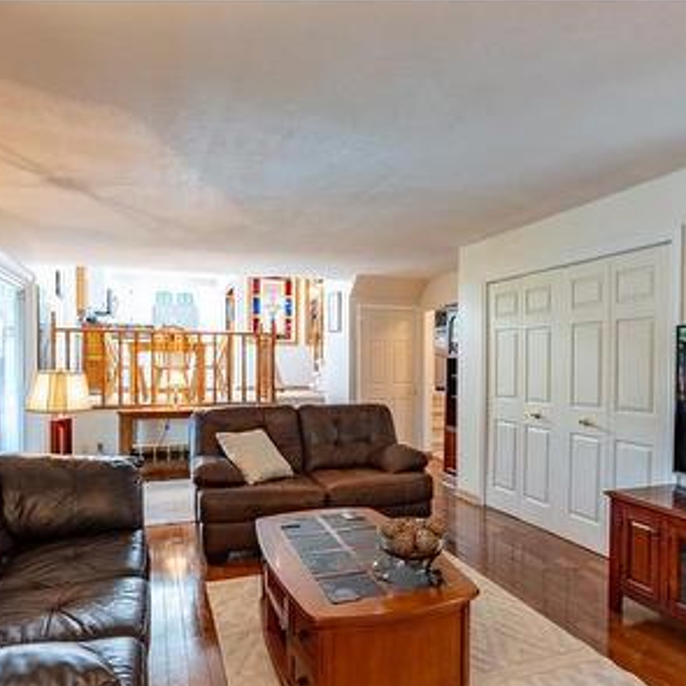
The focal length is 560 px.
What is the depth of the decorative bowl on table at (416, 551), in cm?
204.9
